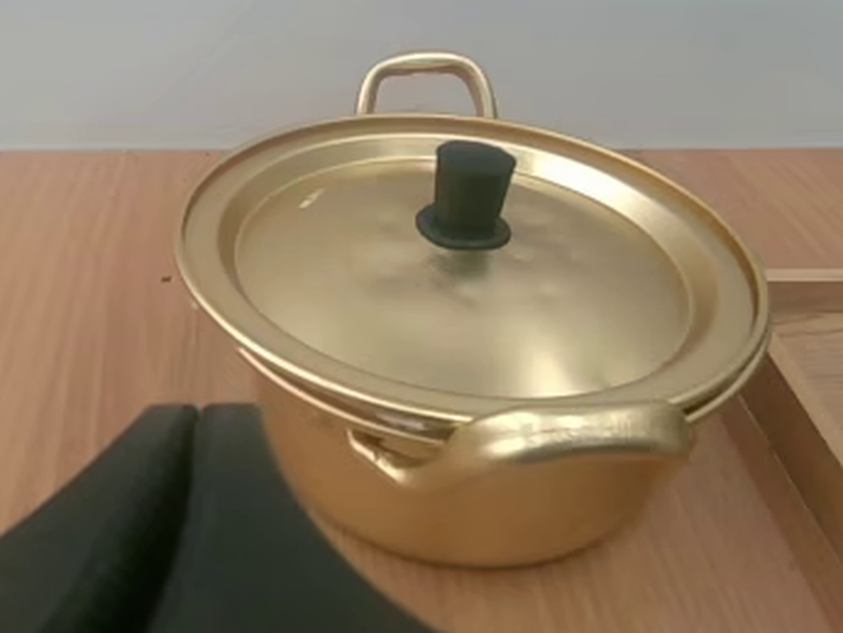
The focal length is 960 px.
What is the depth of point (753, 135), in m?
0.499
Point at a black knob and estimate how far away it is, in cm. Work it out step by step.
Position in the image: (475, 172)
Endpoints: (462, 249), (470, 141)
Apparent size = √((470 - 462)² + (249 - 141)²) = 108 px
Real size ≈ 3.3 cm
Distance = focal length × real size / apparent size = 960 × 3.3 / 108 = 29.3 cm
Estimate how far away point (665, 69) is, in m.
0.477
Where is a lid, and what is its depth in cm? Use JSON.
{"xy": [448, 270], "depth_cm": 27.1}
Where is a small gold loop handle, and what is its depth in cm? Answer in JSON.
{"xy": [421, 62], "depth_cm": 36.5}
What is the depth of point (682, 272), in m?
0.282
